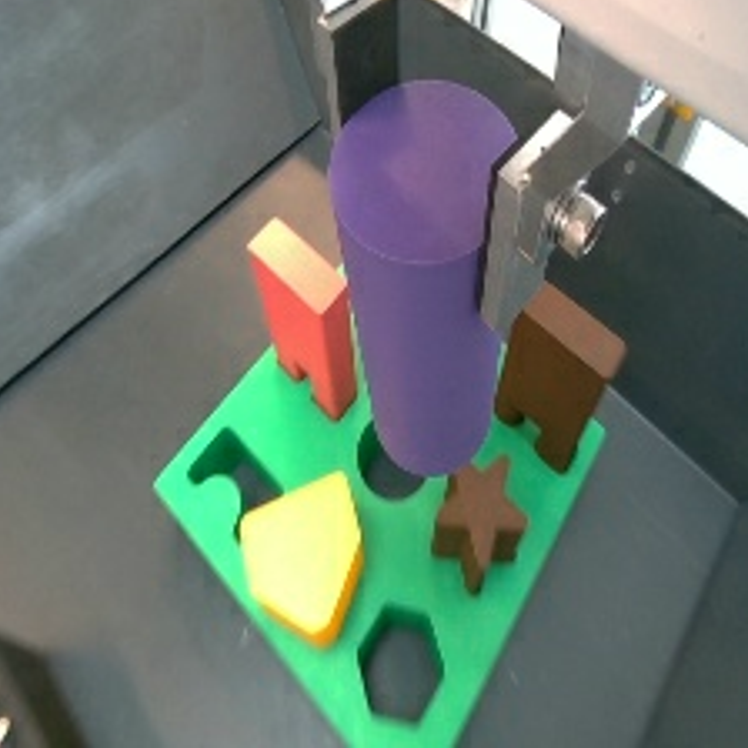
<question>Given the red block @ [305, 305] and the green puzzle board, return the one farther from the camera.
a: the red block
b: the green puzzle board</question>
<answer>b</answer>
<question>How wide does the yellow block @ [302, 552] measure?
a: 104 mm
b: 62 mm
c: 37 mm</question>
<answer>b</answer>
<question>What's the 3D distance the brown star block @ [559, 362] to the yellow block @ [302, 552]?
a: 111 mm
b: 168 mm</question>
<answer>b</answer>
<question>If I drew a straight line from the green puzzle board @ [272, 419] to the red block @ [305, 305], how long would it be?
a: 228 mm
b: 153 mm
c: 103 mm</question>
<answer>c</answer>
